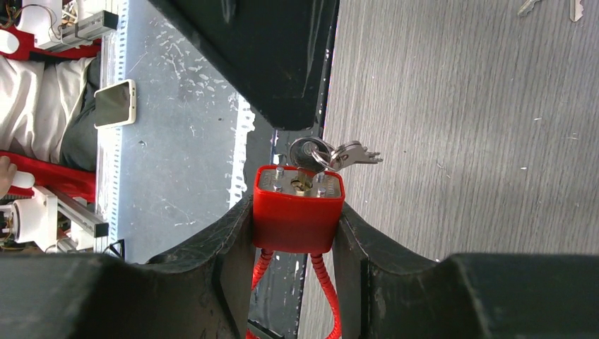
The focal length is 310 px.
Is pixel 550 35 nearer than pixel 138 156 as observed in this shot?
Yes

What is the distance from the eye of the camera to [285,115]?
0.308 ft

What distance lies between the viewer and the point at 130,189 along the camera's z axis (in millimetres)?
575

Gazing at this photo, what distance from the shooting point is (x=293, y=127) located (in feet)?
0.318

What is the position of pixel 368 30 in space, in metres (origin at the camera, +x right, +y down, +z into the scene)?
(0.063, -0.130, 0.284)

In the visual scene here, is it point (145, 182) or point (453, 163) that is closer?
point (453, 163)

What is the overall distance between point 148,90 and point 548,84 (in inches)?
21.37

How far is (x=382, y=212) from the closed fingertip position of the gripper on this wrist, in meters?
0.153

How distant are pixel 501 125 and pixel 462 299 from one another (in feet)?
0.765

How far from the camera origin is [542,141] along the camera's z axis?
20.8cm

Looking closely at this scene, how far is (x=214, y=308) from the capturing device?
2.72 inches

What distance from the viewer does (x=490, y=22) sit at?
22.5 centimetres

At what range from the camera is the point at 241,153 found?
0.386 metres

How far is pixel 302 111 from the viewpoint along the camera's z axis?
9.4 centimetres

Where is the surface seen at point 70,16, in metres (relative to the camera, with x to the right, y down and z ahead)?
(-0.534, -0.356, 0.699)

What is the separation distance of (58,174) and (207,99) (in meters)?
0.682

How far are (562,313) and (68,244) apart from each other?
95.3cm

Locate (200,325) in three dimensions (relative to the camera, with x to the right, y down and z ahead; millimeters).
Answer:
(-21, 32, 63)

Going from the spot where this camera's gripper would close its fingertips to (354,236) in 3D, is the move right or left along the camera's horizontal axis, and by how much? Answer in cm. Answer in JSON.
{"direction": "right", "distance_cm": 2.0}

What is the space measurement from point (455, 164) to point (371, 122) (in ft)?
0.268

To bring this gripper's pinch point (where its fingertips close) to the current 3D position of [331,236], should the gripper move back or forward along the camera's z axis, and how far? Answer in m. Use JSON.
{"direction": "back", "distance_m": 0.030}

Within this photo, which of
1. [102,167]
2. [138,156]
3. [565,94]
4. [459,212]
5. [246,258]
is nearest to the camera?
[246,258]

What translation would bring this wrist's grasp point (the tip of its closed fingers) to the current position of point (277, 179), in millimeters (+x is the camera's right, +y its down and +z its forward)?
(-6, -14, -33)

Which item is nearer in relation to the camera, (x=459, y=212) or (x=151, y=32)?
(x=459, y=212)

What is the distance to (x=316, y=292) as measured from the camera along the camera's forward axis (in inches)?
12.84

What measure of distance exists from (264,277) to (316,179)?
290 millimetres

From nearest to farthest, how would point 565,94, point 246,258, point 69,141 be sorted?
point 246,258, point 565,94, point 69,141
